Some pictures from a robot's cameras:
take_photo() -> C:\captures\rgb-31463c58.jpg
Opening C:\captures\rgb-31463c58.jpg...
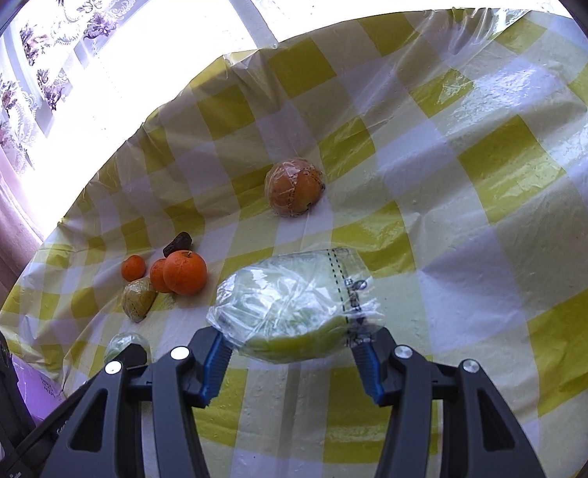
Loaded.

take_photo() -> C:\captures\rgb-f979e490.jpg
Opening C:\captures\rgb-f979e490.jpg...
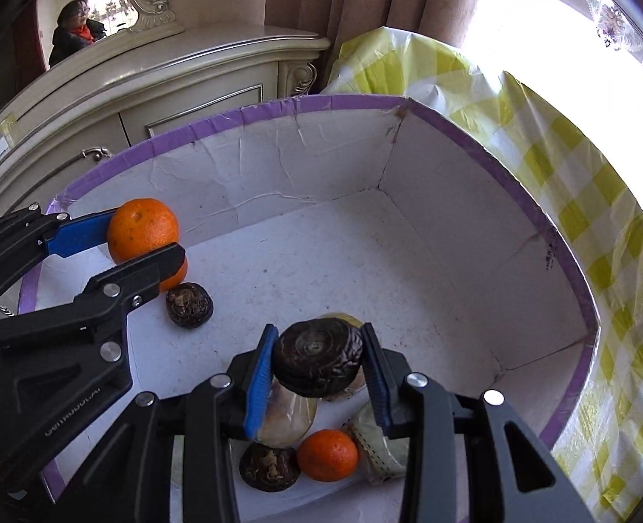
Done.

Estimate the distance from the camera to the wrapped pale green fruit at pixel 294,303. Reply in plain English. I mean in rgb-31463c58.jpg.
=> The wrapped pale green fruit at pixel 294,303 has a depth from the camera of 0.086 m.
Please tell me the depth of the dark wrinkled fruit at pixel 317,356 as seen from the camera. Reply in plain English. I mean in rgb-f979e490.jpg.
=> Measured from the camera, the dark wrinkled fruit at pixel 317,356 is 0.097 m away.
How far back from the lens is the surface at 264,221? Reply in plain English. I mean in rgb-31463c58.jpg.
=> Relative to the camera, the surface at 264,221 sits at a depth of 0.254 m.
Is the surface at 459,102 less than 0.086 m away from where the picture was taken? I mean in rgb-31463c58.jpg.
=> no
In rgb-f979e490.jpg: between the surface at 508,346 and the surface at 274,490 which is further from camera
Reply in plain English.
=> Between the surface at 508,346 and the surface at 274,490, the more distant from the lens is the surface at 508,346.
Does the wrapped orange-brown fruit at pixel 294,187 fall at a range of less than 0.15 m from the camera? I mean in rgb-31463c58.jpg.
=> no
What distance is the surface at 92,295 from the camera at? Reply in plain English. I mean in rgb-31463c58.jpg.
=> The camera is separated from the surface at 92,295 by 0.286 m.
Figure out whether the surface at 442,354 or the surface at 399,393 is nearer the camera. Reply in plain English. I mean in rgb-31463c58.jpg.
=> Of the surface at 399,393 and the surface at 442,354, the one in front from the camera's view is the surface at 399,393.
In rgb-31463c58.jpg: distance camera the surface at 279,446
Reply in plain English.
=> Seen from the camera, the surface at 279,446 lies at a depth of 0.095 m.
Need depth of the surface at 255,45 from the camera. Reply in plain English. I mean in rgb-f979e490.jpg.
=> The z-distance from the camera to the surface at 255,45 is 0.296 m.
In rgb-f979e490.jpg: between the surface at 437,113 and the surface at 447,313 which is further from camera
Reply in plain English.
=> Ranking the surface at 437,113 and the surface at 447,313 by depth, the farther comes out as the surface at 447,313.
